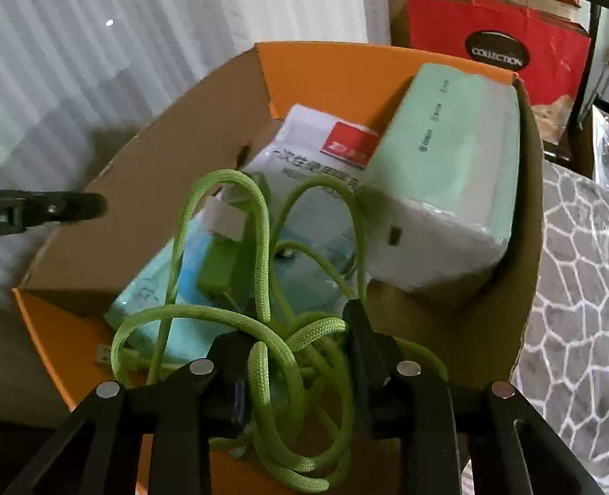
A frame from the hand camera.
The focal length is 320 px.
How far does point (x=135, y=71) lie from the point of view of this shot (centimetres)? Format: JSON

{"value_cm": 32.7}

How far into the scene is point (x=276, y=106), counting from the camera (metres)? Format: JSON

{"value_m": 0.307}

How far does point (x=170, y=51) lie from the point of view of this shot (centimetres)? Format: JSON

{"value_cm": 31.3}

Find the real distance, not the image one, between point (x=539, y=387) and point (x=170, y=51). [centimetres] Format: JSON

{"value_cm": 48.4}

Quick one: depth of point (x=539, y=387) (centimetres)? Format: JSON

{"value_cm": 14.5}

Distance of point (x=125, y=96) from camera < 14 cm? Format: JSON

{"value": false}

